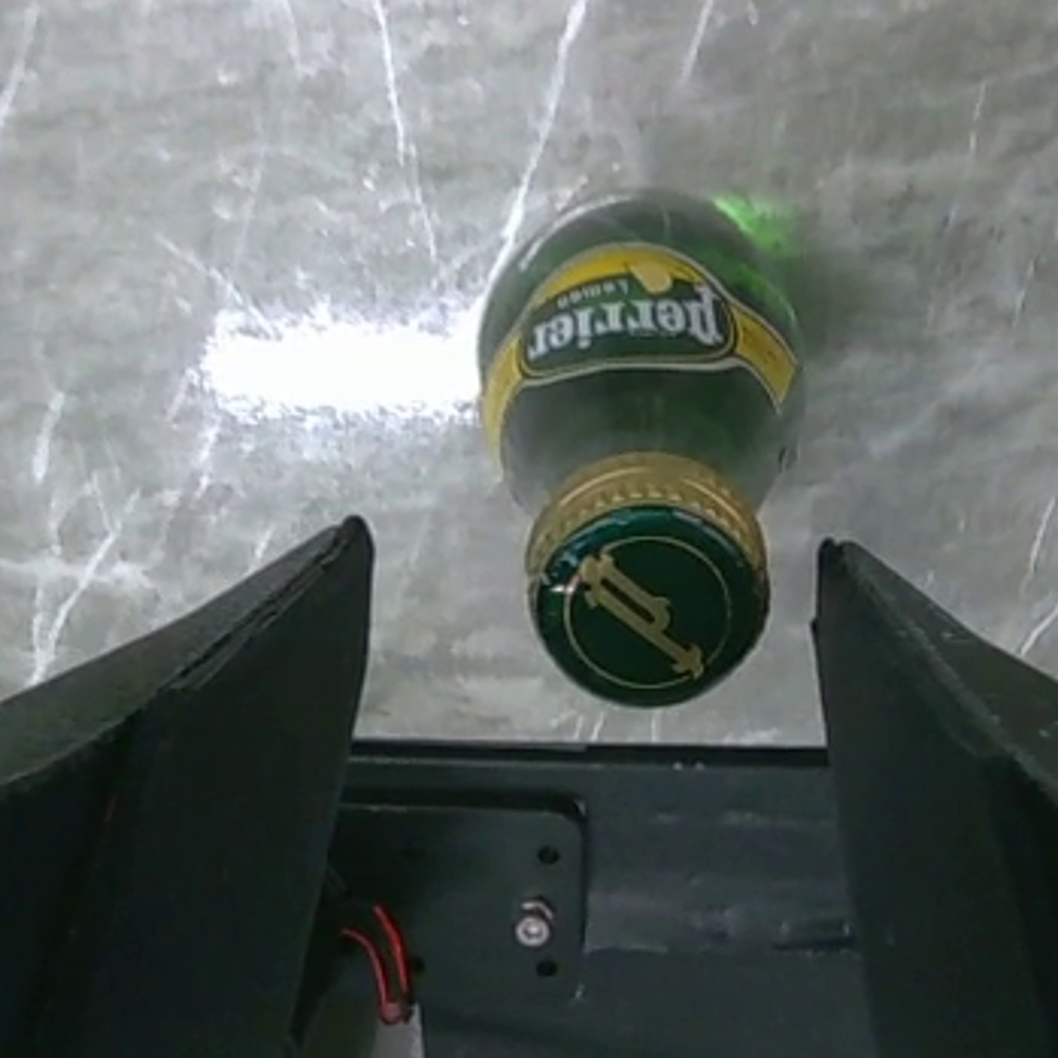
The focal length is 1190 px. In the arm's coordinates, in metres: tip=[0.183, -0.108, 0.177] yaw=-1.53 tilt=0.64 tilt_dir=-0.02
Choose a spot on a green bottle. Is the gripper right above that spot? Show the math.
Green bottle: at (638, 328)
Spot straight below the gripper: (591, 560)
Error right in the image ≈ 0.007 m
Error up in the image ≈ 0.023 m
Image right, in the arm's axes = (cos(yaw), sin(yaw)) = (cos(-1.53), sin(-1.53)) = (0.041, -0.999)
Image up, in the arm's axes = (-sin(yaw), cos(yaw)) = (0.999, 0.041)
Move = error right · image right + error up · image up = 0.007 · (0.041, -0.999) + 0.023 · (0.999, 0.041) = (0.023, -0.006) m
Goal = tip + move = (0.183, -0.108) + (0.023, -0.006) = (0.206, -0.114) m
Distance to move = √(0.023² + (-0.006)²) = 0.024 m
Lined up (within 0.02 m)? 0.024 ≥ 0.02, so no
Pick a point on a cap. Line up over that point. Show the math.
Cap: at (647, 550)
Spot straight below the gripper: (591, 560)
Error right in the image ≈ 0.005 m
Error up in the image ≈ 0.008 m
Image right, in the arm's axes = (cos(yaw), sin(yaw)) = (cos(-1.53), sin(-1.53)) = (0.041, -0.999)
Image up, in the arm's axes = (-sin(yaw), cos(yaw)) = (0.999, 0.041)
Move = error right · image right + error up · image up = 0.005 · (0.041, -0.999) + 0.008 · (0.999, 0.041) = (0.008, -0.005) m
Goal = tip + move = (0.183, -0.108) + (0.008, -0.005) = (0.191, -0.113) m
Distance to move = √(0.008² + (-0.005)²) = 0.009 m
Lined up before the move (within 0.02 m)? 0.009 < 0.02, so yes
